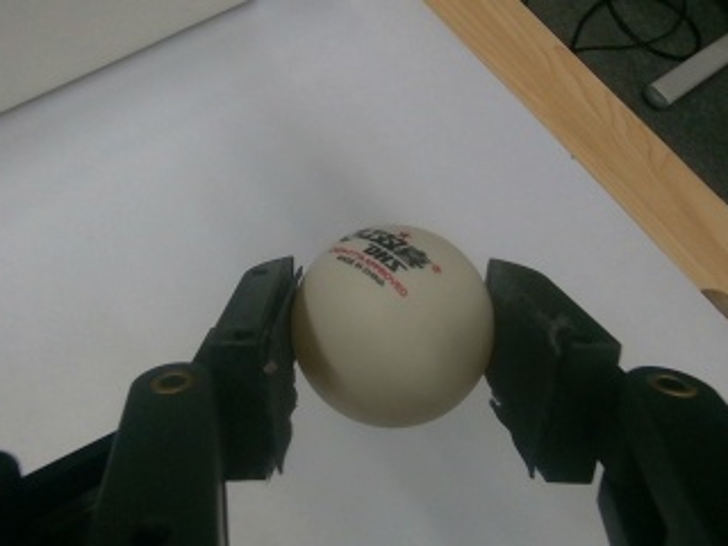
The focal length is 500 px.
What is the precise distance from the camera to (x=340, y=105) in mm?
328

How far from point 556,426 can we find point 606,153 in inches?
14.31

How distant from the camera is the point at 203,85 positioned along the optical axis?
0.312 meters

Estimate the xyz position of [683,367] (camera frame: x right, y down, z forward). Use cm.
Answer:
(19.8, 5.9, 31.5)

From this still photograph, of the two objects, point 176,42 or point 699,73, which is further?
point 699,73

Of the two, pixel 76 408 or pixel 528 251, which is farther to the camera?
pixel 528 251

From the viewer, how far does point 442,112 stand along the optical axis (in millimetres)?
343

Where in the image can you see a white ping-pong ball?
(390,328)

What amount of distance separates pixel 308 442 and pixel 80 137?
22.0 centimetres

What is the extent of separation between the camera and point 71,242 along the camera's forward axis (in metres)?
0.264

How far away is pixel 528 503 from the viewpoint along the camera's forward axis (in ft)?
0.882

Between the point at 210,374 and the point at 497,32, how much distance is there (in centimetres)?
41.1

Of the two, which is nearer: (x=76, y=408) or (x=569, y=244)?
(x=76, y=408)

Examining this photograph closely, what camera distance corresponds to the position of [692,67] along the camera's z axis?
4.218 ft

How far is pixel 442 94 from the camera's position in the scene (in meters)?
0.348

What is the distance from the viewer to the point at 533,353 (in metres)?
0.081

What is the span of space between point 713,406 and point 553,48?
1.368 ft

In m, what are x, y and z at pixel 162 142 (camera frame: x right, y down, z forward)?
(-0.122, -0.079, 0.294)
